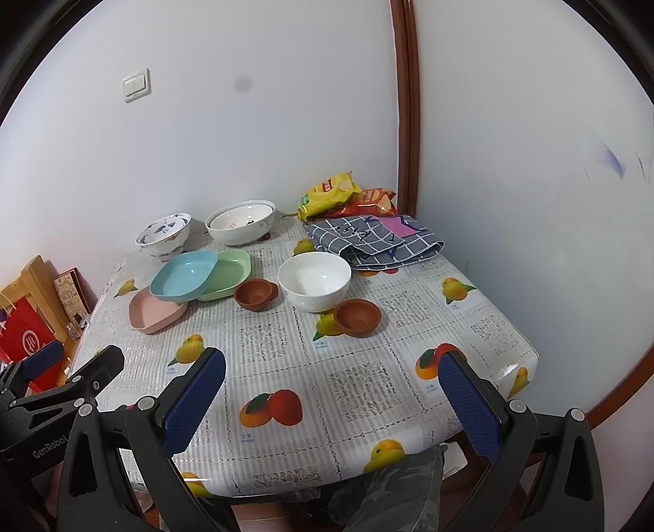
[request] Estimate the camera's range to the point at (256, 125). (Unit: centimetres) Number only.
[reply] 59.6
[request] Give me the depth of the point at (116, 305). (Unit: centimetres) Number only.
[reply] 44.7
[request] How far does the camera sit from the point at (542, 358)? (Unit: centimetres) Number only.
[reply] 39.9
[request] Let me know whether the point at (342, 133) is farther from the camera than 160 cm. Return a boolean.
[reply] False
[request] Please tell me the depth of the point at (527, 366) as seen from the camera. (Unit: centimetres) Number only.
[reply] 30.2
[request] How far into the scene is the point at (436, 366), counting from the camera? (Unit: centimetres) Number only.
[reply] 32.7
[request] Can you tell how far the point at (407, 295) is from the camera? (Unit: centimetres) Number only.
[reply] 44.8
